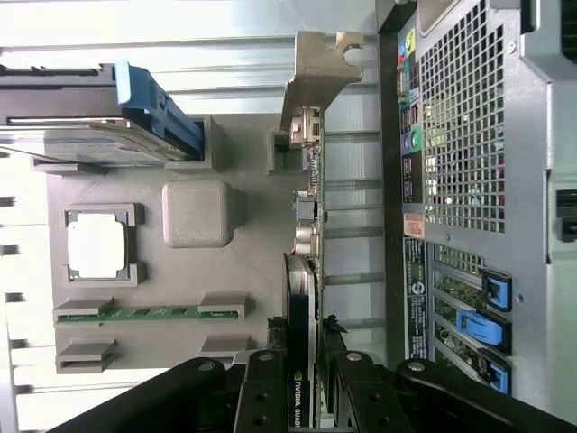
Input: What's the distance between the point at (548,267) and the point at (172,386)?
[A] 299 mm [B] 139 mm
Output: [B] 139 mm
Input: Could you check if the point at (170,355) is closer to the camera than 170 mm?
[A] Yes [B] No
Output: [B] No
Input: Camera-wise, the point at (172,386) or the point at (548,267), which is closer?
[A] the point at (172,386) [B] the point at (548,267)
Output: [A] the point at (172,386)
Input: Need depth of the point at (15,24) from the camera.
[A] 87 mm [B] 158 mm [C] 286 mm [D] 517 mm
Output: [C] 286 mm
